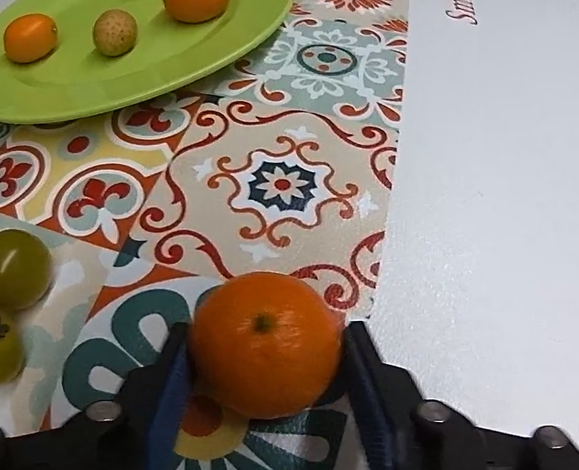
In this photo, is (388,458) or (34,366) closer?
(388,458)

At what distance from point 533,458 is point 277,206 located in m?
0.12

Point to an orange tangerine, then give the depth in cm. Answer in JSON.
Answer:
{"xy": [267, 354], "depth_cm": 9.7}

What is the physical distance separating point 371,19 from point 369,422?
0.23 m

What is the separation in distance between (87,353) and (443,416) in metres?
0.11

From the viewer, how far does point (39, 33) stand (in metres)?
0.19

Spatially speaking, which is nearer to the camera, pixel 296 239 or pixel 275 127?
pixel 296 239

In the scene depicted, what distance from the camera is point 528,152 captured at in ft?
0.58

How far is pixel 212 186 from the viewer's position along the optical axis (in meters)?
0.16

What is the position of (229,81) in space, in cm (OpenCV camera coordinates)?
(-3.0, -7.6, 19.6)

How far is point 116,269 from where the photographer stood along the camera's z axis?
0.461ft

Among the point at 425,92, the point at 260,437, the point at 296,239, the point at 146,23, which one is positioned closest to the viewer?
the point at 260,437

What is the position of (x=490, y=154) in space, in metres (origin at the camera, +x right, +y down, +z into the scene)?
(0.094, -0.037, 0.176)

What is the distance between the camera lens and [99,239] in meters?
0.15

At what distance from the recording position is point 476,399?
0.12 m

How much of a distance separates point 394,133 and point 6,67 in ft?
0.74

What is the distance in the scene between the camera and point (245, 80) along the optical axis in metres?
0.20

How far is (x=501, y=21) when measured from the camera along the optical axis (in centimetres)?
25.1
